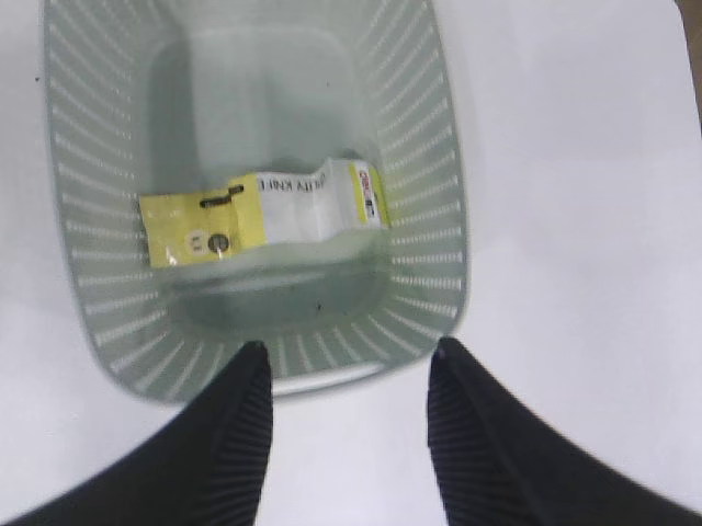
Input: Now find how far the surface at (362, 308) is from the surface at (79, 336).
Output: Around 5.8 inches.
Input: depth of the surface at (189, 492)
Output: Roughly 2.6 inches from the viewpoint.
Input: Hey, which is nearer the camera, the surface at (79, 336) or the surface at (92, 144)?
Output: Going with the surface at (92, 144).
Input: Which would the camera see as farther away: the surface at (476, 125) or the surface at (462, 288)?
Output: I think the surface at (476, 125).
Input: What is the distance between the camera and the surface at (362, 308)?
Output: Approximately 11.7 inches.
Input: please estimate depth for the surface at (684, 327)
Output: That's 13.1 inches.
Input: How far is it from the surface at (476, 125) over to the surface at (92, 144)?
Output: That's roughly 8.1 inches.
Input: Distance from the surface at (189, 492) to the surface at (462, 288)?
Output: That's roughly 6.5 inches.
